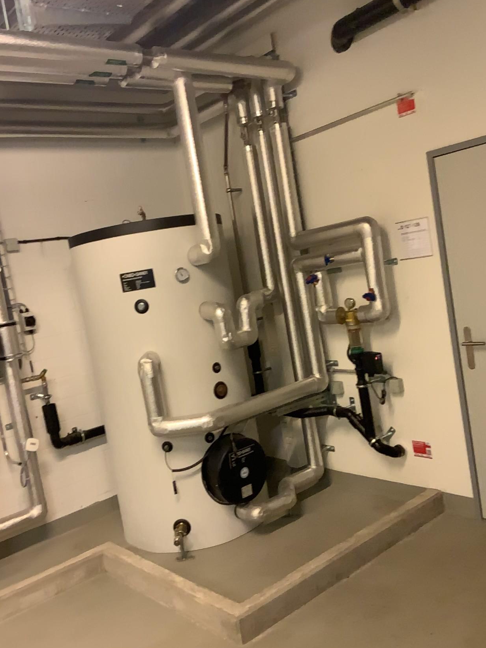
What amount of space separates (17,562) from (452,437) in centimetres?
267

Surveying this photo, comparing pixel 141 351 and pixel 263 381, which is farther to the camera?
pixel 263 381

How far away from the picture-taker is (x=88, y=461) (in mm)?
4514

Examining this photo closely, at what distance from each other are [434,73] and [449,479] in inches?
88.3

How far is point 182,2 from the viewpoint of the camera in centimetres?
326

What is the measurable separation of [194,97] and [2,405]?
8.22 ft

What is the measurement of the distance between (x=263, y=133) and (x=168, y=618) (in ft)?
9.50

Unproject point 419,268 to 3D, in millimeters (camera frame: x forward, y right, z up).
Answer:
(3523, 984, 305)

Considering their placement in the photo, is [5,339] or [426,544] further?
[5,339]

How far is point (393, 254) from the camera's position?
364 centimetres

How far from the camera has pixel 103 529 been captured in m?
4.24

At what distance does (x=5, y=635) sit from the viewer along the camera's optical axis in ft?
10.0

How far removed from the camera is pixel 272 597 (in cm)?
284

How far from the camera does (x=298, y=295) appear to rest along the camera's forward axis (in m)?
4.19

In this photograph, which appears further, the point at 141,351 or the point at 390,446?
the point at 390,446

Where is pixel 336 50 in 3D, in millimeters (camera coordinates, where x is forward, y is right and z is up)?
(3536, 526, 1533)

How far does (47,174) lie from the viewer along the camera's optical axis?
4.39m

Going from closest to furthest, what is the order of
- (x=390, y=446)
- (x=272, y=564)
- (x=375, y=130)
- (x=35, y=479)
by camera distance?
1. (x=272, y=564)
2. (x=375, y=130)
3. (x=390, y=446)
4. (x=35, y=479)

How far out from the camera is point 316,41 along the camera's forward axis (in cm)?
380

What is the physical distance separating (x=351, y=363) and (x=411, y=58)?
178cm

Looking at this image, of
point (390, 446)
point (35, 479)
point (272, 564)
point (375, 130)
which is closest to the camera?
point (272, 564)

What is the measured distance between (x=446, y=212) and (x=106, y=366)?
2.11m

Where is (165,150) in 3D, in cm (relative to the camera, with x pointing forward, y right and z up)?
(496, -61, 137)
